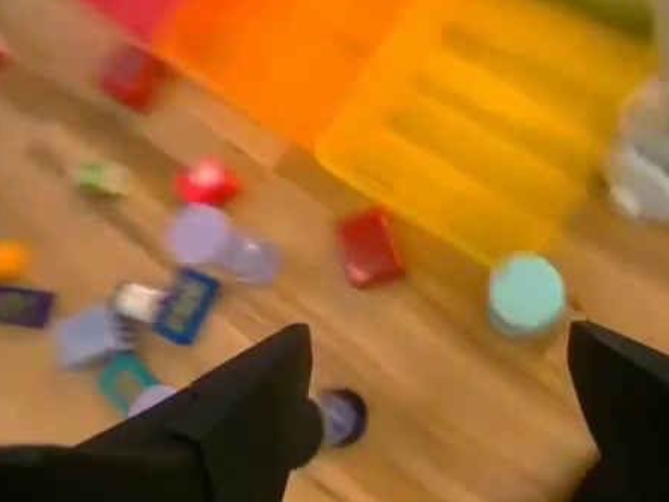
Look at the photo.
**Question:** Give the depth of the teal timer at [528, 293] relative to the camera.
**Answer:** 0.283 m

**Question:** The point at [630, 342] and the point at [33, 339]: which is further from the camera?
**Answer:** the point at [33, 339]

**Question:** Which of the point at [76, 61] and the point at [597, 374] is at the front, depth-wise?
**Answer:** the point at [597, 374]

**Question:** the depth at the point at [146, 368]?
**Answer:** 0.452 m

